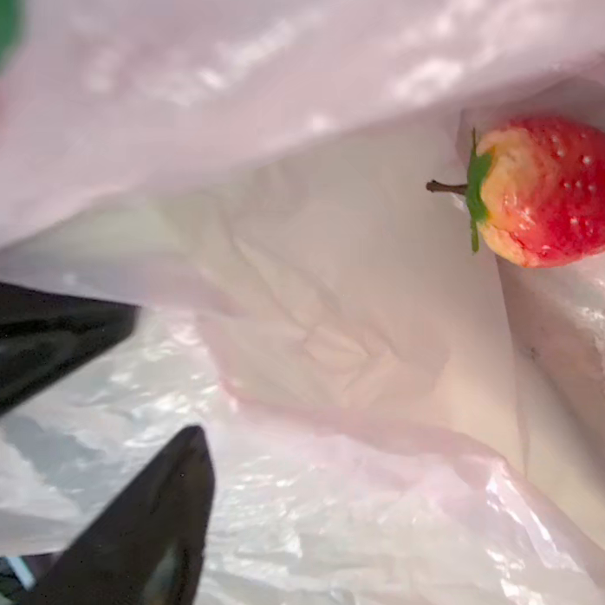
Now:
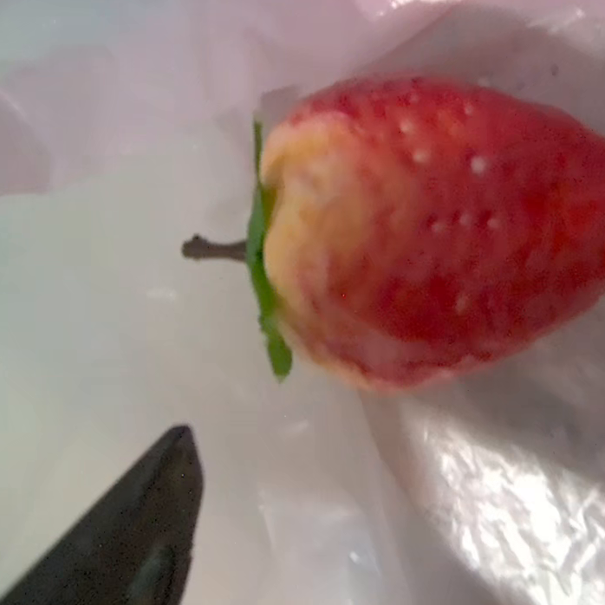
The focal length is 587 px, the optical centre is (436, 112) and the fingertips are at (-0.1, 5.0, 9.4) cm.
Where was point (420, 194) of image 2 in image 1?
[559, 170]
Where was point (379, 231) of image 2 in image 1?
[539, 184]
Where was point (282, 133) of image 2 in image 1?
[495, 135]
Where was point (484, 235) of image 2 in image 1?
[586, 192]
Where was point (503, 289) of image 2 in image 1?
[592, 220]
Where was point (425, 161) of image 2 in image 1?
[562, 155]
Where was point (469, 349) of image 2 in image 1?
[575, 247]
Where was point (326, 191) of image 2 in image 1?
[518, 163]
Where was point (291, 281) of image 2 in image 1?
[497, 203]
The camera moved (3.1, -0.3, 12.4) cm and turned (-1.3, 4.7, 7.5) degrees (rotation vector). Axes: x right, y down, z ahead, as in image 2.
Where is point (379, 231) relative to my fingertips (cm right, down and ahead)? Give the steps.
In image 1: (539, 184)
Lens distortion: small
Corrected for the turn = (539, 184) rotated by (1.3, -4.7, -7.5) degrees = (497, 159)
Shift in x = 497 - 379 = 118 px
Pixels from centre = 497 - 436 = 61 px
Depth = (focal length * move right - pixels from centre * move ahead) / shift = (587 * 3.1 - 61 * 12.4) / 118 = (1819.7 - 756.4) / 118 = 1063.3 / 118 = 9.0 cm
Right of the camera = (x - centre x) * depth / focal length = (379 - 436) * 9.0 / 587 = -0.9 cm
Down from the camera = (y - centre y) * depth / focal length = (231 - 112) * 9.0 / 587 = 1.8 cm
Offset = (right, down, depth) - fingertips = (-0.9, 1.8, 9.0) - (-0.1, 5.0, 9.4) = (-0.8, -3.2, -0.4) cm
Between the fingers? no
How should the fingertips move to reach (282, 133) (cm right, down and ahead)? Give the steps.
In image 1: (495, 135)
Lens distortion: small
Corrected for the turn = (495, 135) rotated by (1.3, -4.7, -7.5) degrees = (448, 117)
Shift in x = 448 - 282 = 166 px
Pixels from centre = 448 - 436 = 12 px
Depth = (focal length * move right - pixels from centre * move ahead) / shift = (587 * 3.1 - 12 * 12.4) / 166 = (1819.7 - 148.8) / 166 = 1670.9 / 166 = 10.1 cm
Right of the camera = (x - centre x) * depth / focal length = (282 - 436) * 10.1 / 587 = -2.6 cm
Down from the camera = (y - centre y) * depth / focal length = (133 - 112) * 10.1 / 587 = 0.4 cm
Offset = (right, down, depth) - fingertips = (-2.6, 0.4, 10.1) - (-0.1, 5.0, 9.4) = (-2.5, -4.6, 0.7) cm
Between the fingers? no
